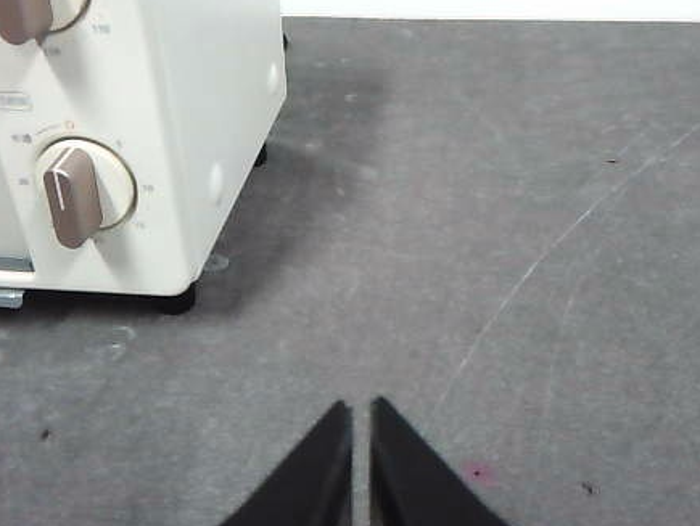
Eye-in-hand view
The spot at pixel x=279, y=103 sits 43.7cm from the camera.
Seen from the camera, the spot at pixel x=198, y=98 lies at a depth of 28.4cm.
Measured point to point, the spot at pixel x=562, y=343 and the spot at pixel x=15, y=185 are 22.7cm apart.
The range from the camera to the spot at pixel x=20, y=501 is 24.9cm.
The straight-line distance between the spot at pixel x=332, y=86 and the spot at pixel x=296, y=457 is 48.2cm.
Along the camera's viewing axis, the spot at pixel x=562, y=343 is 31.0cm out.
